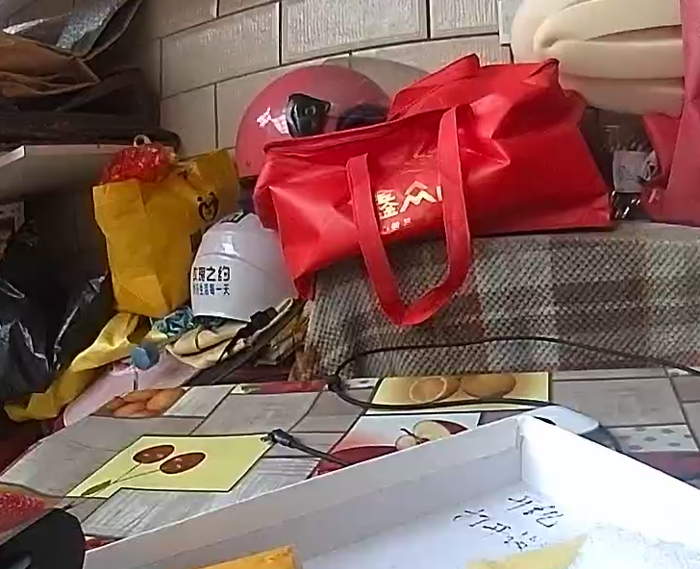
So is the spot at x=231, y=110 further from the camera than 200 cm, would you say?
nope
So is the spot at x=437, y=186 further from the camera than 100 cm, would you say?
nope
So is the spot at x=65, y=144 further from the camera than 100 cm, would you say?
nope
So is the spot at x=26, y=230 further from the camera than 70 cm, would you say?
yep
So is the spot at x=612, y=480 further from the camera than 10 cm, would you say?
yep
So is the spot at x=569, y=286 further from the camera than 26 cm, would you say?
yep
